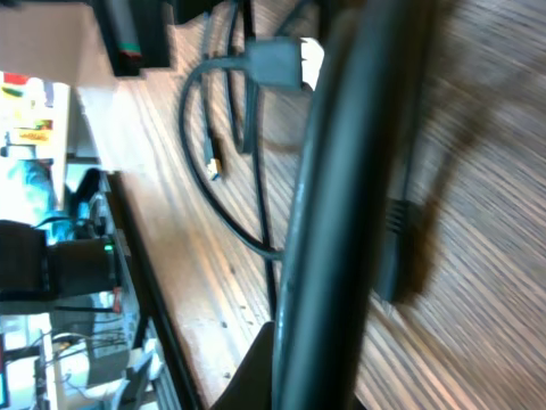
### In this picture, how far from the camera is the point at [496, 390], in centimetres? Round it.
That's 12 centimetres.

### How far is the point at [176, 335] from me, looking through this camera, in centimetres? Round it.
It's 36 centimetres away.

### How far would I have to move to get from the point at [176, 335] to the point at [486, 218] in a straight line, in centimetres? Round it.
Somewhere around 31 centimetres.

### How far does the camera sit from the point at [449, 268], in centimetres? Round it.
About 13 centimetres from the camera.

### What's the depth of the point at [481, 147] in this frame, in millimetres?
The depth is 117 millimetres.

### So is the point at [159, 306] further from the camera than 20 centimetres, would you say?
yes

